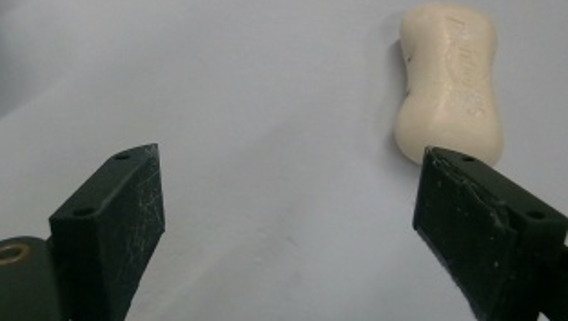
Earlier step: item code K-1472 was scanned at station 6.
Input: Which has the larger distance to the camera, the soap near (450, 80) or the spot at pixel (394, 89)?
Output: spot at pixel (394, 89)
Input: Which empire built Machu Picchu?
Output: The Inca Empire
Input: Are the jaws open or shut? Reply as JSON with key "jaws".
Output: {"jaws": "open"}
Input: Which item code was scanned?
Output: The item code scanned was K-1472.
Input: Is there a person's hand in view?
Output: No, there is no hand in view.
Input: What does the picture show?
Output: A cream-coloured bar of soap lies on a pale surface, with two black gripper jaws in the foreground.
